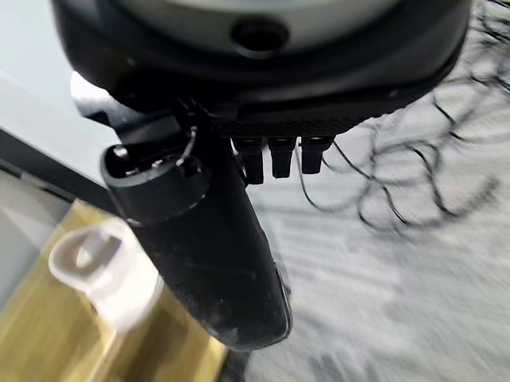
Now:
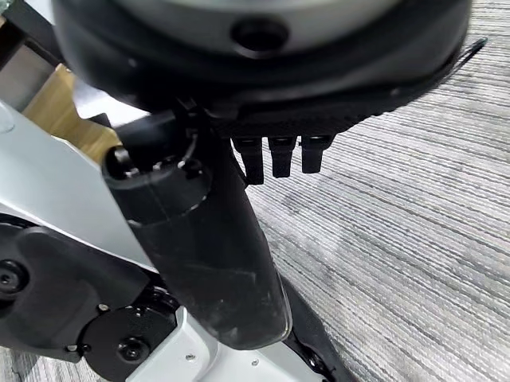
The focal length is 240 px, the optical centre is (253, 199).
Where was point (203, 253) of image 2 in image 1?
on the gripper
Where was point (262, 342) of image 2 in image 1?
on the gripper
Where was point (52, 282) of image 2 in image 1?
out of view
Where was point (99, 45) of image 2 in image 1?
on the gripper
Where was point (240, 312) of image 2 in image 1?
on the gripper
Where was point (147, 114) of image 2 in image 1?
moved
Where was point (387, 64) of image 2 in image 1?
on the gripper
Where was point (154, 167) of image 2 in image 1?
on the gripper
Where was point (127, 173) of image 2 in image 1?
on the gripper
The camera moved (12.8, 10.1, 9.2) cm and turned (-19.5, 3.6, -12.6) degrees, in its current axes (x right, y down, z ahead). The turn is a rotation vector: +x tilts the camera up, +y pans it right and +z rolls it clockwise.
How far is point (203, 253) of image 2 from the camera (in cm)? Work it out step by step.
Match in image 1: it moves with the camera, so can't triangulate
Depth by eye ~ 6.8 cm
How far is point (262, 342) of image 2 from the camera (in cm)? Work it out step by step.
Match in image 1: it moves with the camera, so can't triangulate
Depth by eye ~ 10.3 cm
